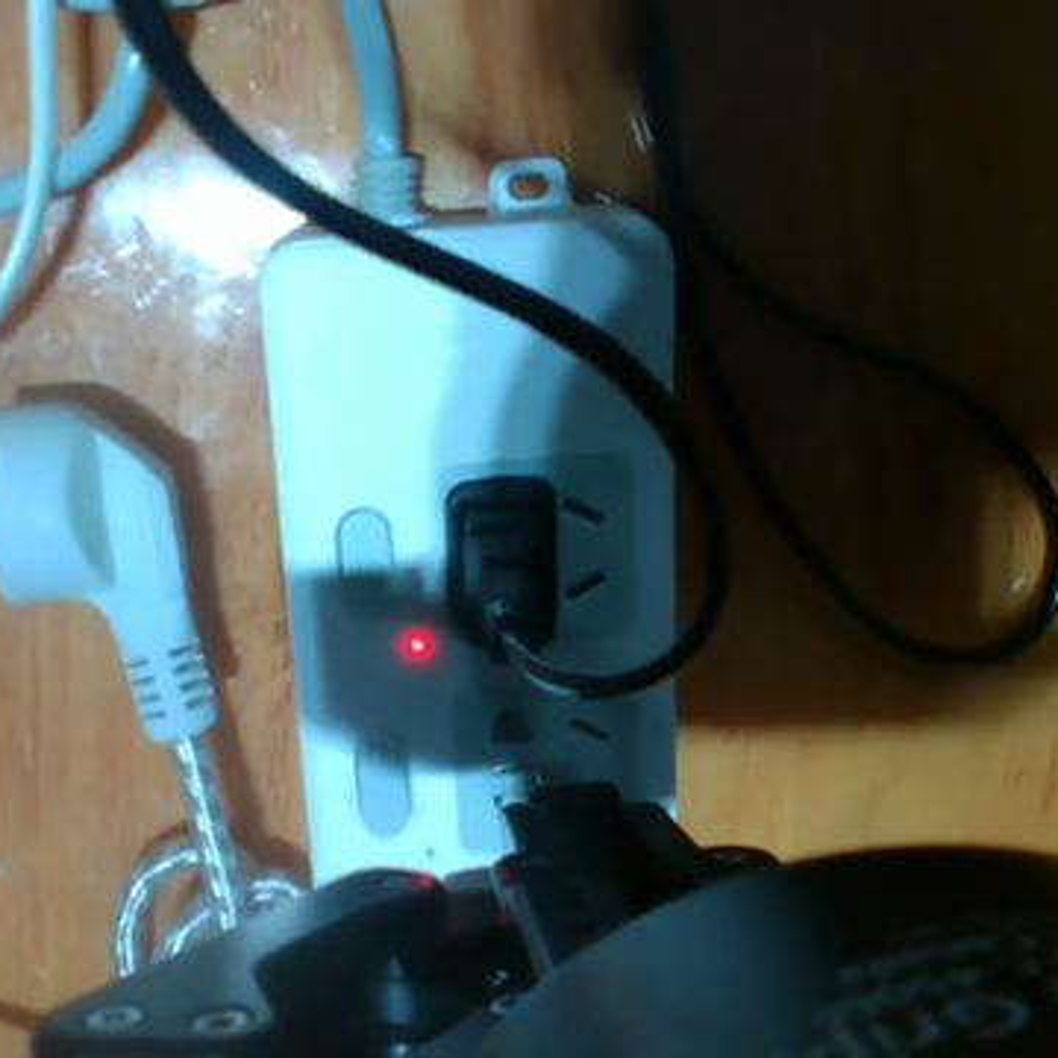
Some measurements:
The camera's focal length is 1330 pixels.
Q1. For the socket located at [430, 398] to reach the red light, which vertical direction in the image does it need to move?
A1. down

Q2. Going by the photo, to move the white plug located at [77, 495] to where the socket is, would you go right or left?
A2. right

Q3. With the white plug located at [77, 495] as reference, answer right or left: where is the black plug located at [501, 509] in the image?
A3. right

